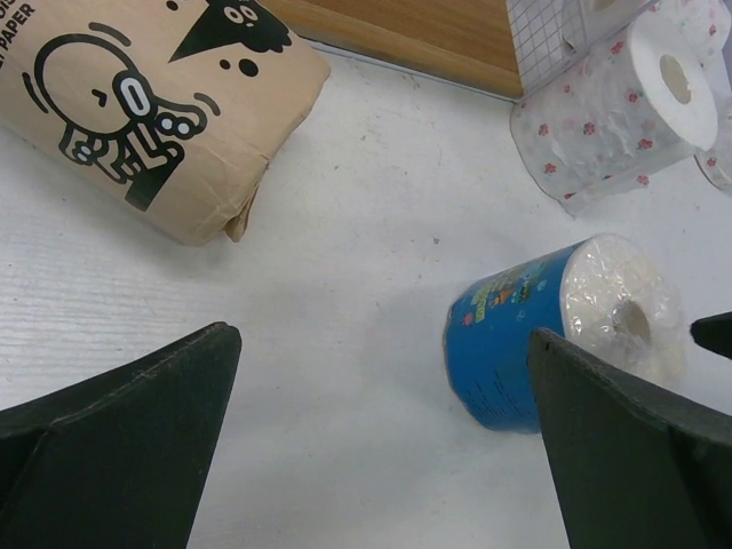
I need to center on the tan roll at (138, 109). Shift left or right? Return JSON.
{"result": "left"}
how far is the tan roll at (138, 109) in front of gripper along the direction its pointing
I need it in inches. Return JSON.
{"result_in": 3}
